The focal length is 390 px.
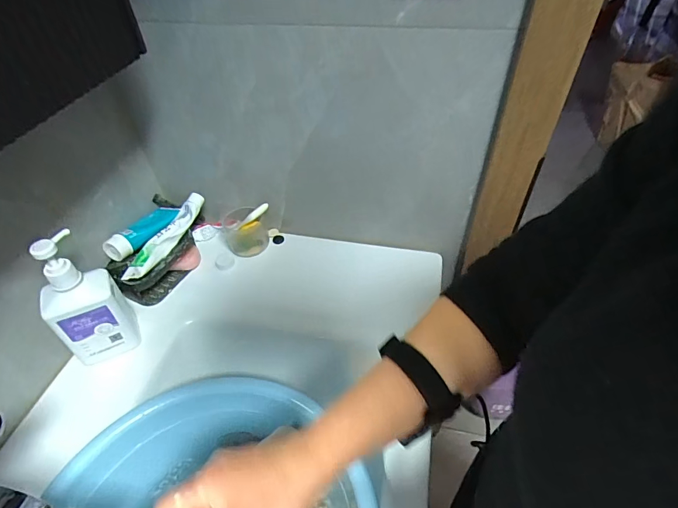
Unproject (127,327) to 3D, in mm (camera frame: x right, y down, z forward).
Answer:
(-299, 104, 553)

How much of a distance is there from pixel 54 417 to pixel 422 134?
0.63 meters

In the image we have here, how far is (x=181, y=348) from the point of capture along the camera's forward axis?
603 millimetres

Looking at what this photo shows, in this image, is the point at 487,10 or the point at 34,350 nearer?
the point at 487,10

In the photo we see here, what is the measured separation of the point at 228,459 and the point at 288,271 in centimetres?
40.4

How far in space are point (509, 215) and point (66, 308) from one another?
0.61 metres

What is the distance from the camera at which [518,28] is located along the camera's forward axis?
0.43 m

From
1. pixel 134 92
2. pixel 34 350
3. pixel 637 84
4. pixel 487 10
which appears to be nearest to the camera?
pixel 487 10

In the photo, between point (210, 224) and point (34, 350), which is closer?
point (34, 350)

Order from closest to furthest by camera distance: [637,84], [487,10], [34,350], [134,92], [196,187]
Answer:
1. [487,10]
2. [34,350]
3. [134,92]
4. [196,187]
5. [637,84]

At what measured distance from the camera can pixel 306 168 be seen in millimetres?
634

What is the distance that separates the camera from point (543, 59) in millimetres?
422

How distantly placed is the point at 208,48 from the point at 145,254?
0.32 metres

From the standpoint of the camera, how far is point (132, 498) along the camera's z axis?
1.630 feet

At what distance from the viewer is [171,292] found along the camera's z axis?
641mm

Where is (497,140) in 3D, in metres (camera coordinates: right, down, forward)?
(0.204, -0.147, 0.503)

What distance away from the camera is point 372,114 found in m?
0.52

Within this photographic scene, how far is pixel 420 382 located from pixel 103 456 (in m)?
0.39

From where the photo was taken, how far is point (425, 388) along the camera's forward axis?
0.32m

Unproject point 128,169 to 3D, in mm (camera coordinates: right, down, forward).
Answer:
(-356, -144, 661)

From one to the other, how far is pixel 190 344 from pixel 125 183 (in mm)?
302

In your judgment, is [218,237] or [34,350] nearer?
[34,350]

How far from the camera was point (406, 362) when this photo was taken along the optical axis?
327 mm
